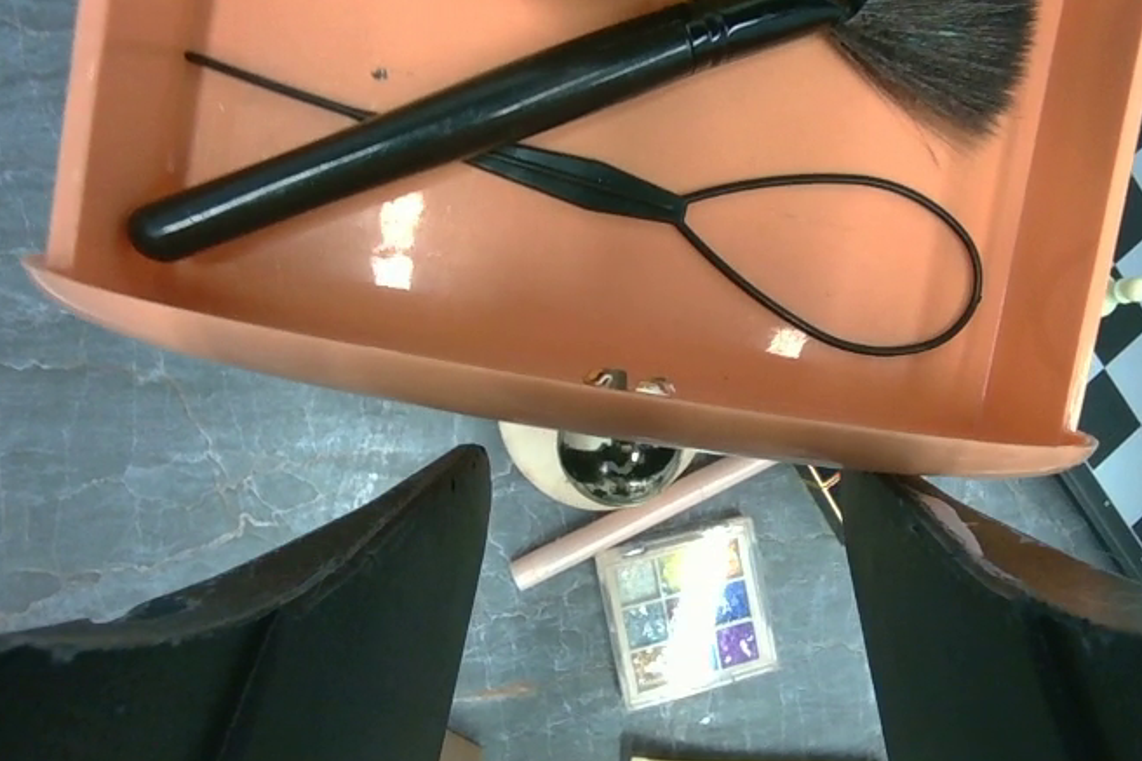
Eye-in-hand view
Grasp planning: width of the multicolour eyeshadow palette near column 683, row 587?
Best guess: 67 mm.
